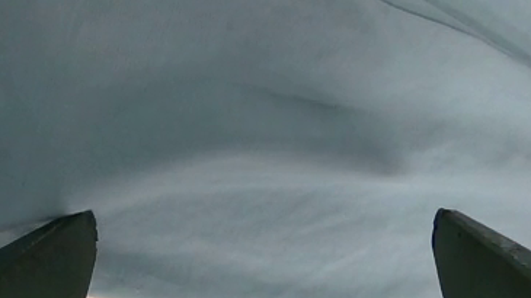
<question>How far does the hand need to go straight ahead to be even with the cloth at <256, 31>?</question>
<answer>4 centimeters more.</answer>
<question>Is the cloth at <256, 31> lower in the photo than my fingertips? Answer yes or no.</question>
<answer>No.</answer>
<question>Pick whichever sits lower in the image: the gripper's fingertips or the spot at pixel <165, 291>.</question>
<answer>The spot at pixel <165, 291> is lower in the image.</answer>
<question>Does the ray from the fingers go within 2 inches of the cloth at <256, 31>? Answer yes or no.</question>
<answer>Yes</answer>
